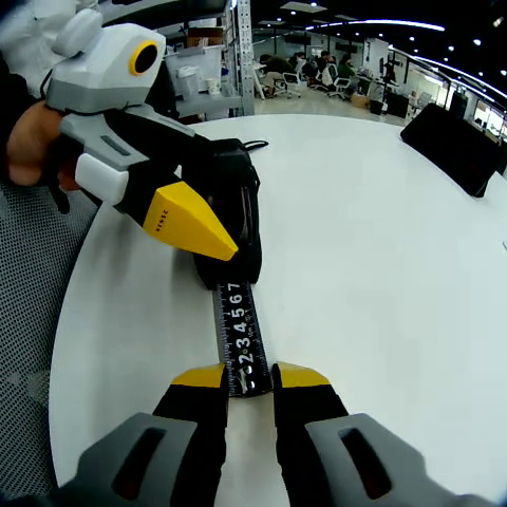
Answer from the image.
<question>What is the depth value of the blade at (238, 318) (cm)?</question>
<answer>It's 12.9 cm away.</answer>
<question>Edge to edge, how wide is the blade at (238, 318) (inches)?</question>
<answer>About 0.9 in, judging by the image.</answer>
